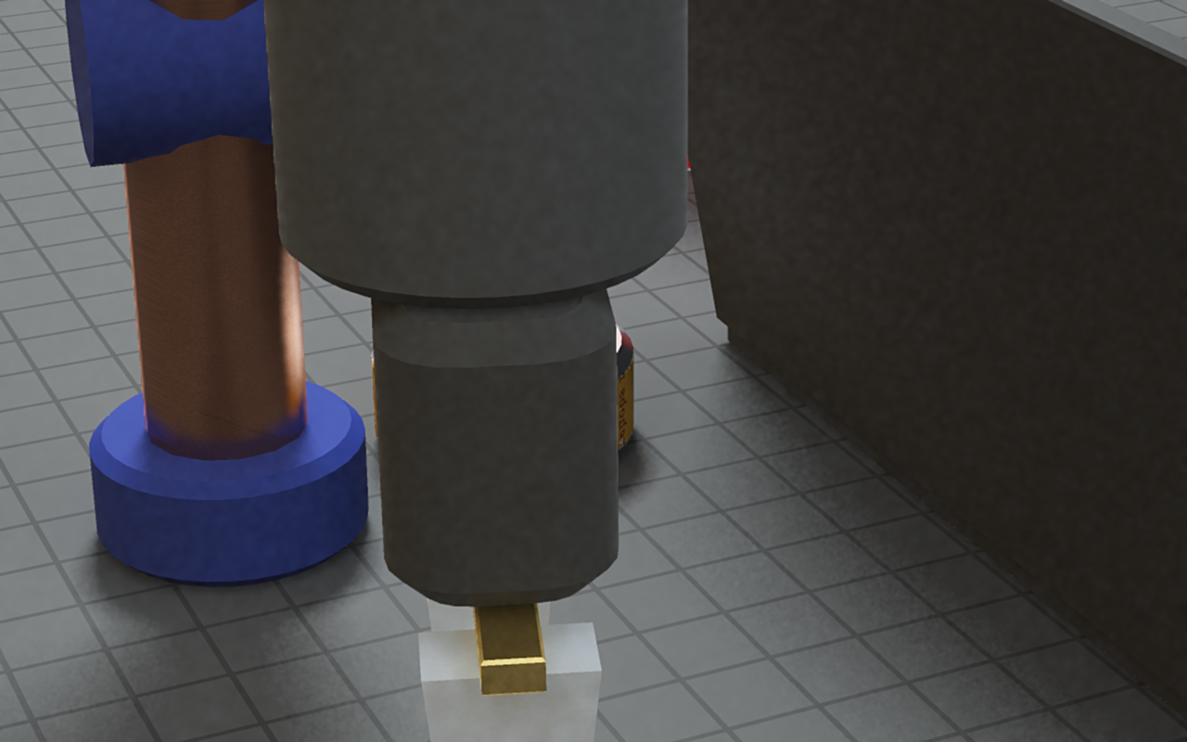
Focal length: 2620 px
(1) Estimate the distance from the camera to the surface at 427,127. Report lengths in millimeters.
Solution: Somewhere near 375 millimeters.
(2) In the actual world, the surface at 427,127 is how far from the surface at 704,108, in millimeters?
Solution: It's about 501 millimeters.
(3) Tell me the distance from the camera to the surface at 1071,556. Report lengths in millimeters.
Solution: It's about 731 millimeters away.
